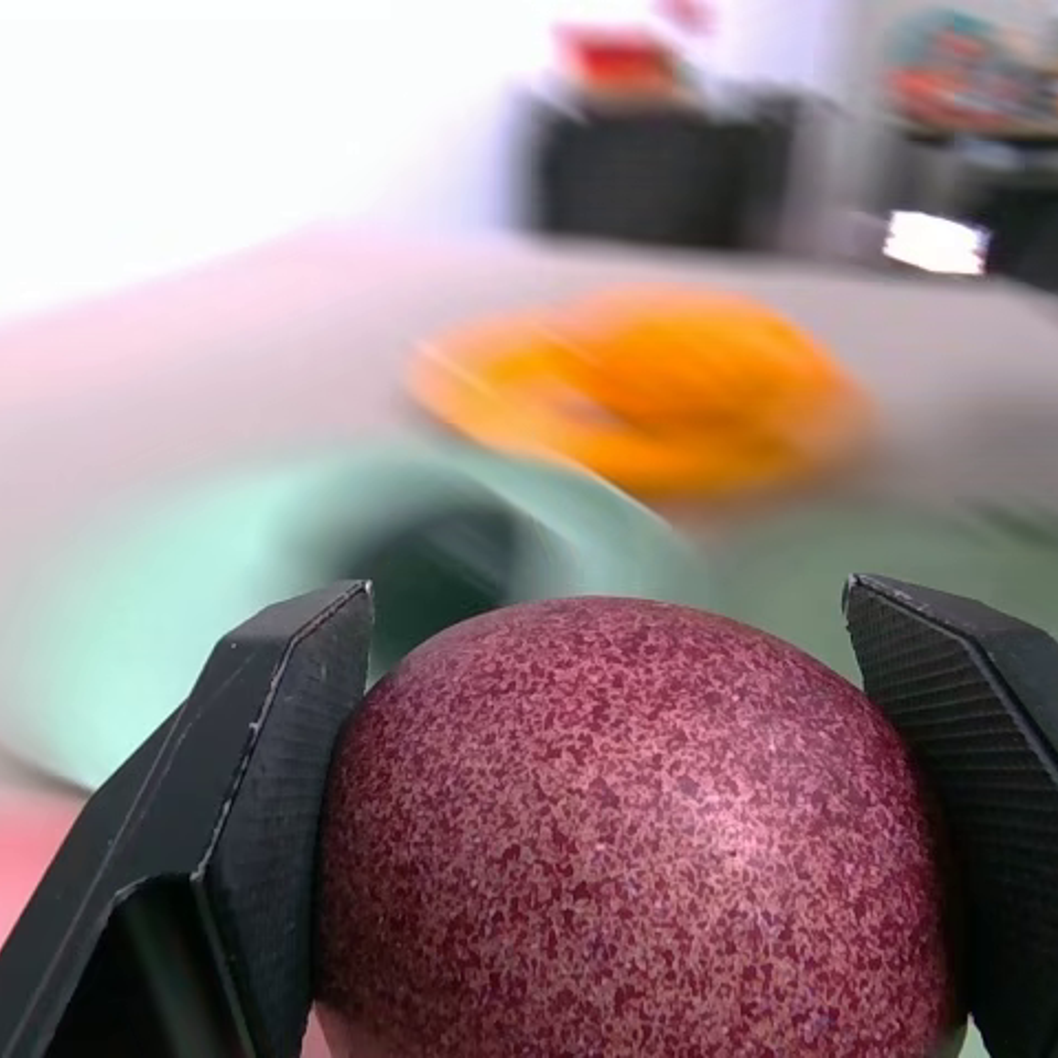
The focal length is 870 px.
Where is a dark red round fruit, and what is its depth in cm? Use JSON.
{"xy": [627, 832], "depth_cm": 6.5}
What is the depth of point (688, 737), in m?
0.071
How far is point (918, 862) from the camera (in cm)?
7.1
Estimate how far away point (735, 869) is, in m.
0.064
